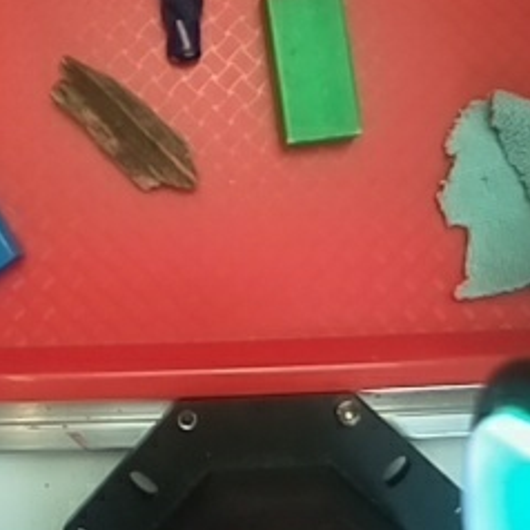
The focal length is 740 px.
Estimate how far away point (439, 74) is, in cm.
29.5
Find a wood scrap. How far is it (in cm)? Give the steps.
Position in the image: (125, 128)
Endpoints: (61, 64), (187, 190)
Span in the image = sqrt((187 - 61)^2 + (190 - 64)^2) = 178 px
Physical span ≈ 7.0 cm
Distance = focal length * physical span / span in the image = 740 * 7.0 / 178 = 29.1 cm
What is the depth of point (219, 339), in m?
0.29
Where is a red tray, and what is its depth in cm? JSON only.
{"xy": [203, 352], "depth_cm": 28.2}
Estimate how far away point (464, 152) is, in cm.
29.1
